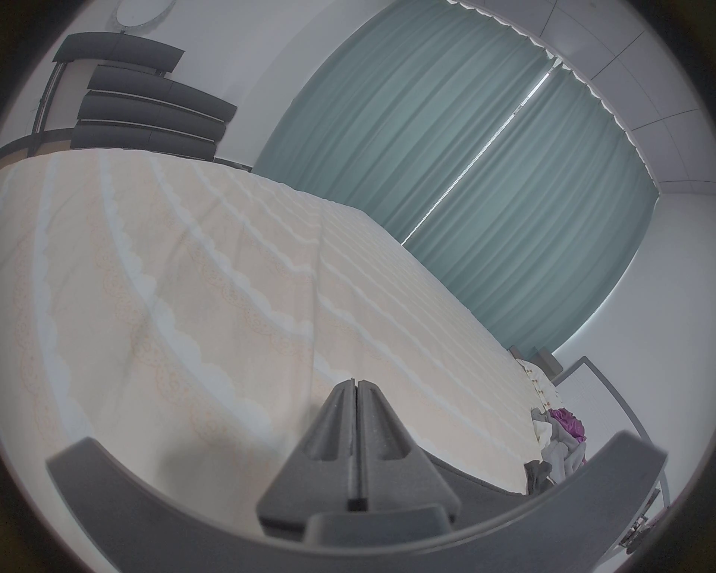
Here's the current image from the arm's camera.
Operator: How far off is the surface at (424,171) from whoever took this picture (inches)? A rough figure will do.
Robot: Approximately 49 inches.
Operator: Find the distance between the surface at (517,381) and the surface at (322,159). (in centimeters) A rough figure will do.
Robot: Around 195 centimeters.
